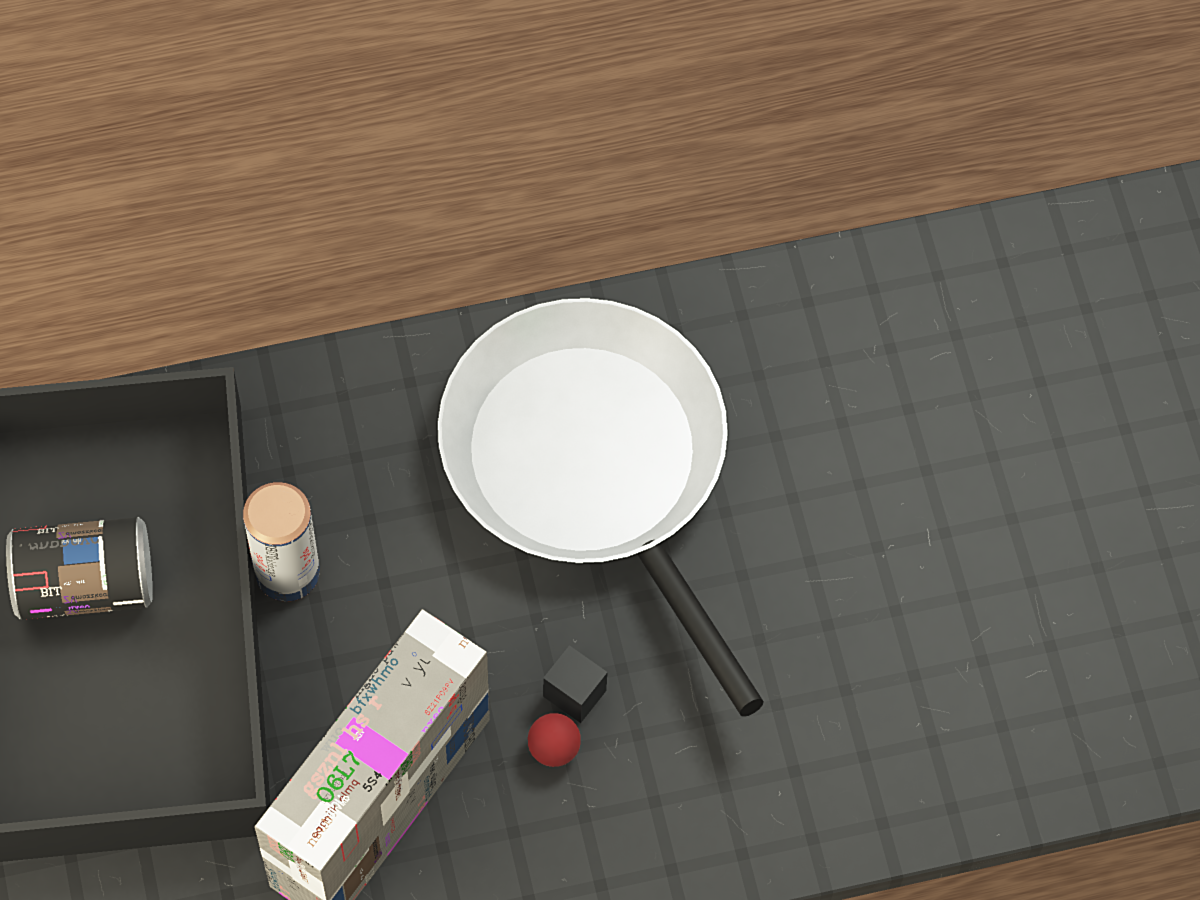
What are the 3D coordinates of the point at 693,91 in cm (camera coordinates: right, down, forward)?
(10.6, -40.5, 378.3)

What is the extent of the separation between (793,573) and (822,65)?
115.7cm

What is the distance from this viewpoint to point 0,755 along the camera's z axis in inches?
106.35

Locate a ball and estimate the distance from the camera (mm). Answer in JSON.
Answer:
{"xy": [554, 740], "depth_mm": 2674}

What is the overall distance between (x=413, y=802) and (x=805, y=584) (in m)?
0.381

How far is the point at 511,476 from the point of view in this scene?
2.806m

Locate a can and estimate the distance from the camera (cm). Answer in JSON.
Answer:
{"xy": [282, 541], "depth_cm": 264.2}

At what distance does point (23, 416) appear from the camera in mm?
2790

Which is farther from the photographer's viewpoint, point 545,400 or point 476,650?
point 545,400

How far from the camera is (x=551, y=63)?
12.450ft

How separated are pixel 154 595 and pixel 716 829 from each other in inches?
19.71

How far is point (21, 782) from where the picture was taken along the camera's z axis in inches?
106.00

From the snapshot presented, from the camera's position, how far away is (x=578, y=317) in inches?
111.68

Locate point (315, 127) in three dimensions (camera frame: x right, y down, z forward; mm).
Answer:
(-319, -361, 3756)

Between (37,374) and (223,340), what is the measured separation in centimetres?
20.4

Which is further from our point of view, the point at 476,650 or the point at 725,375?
the point at 725,375

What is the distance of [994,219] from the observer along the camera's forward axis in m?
2.917

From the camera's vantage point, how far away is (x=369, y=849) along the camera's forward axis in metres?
2.606
